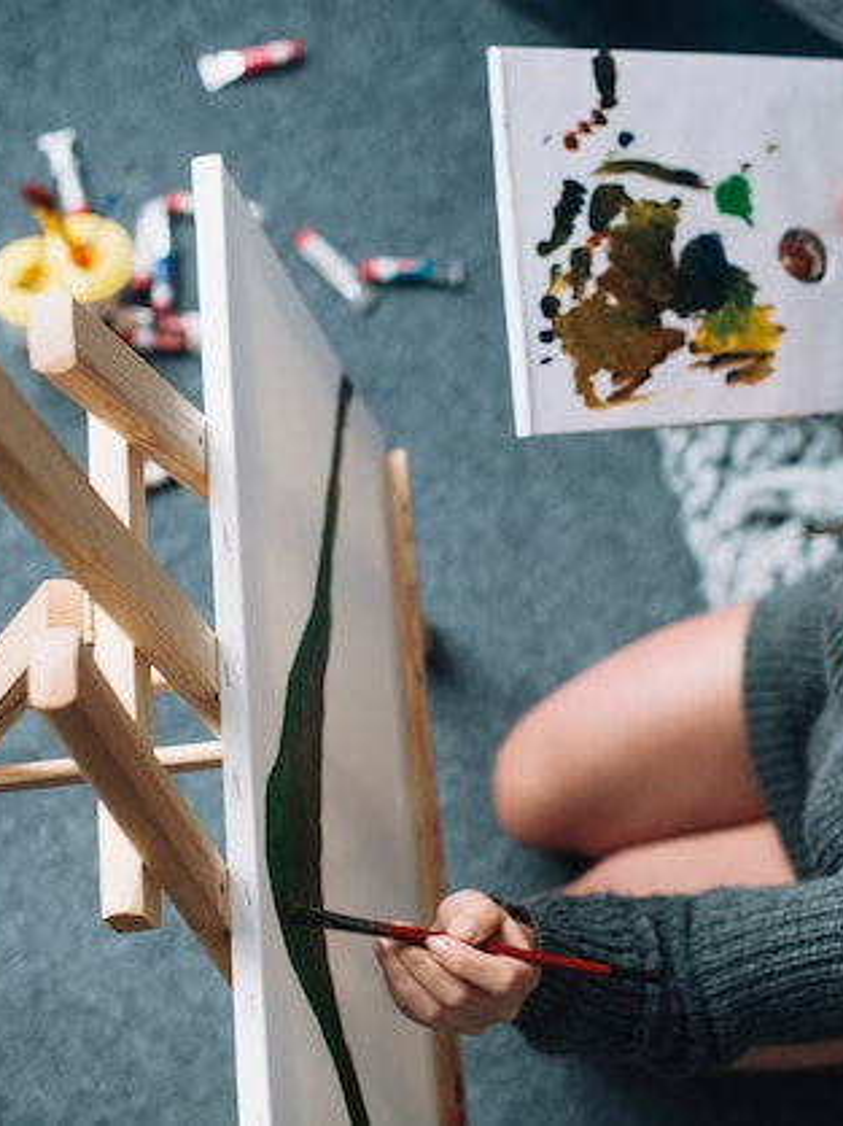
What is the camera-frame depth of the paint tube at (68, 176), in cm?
144.4
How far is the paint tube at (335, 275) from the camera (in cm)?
144.4
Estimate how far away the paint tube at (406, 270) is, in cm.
144.9
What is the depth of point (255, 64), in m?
1.49
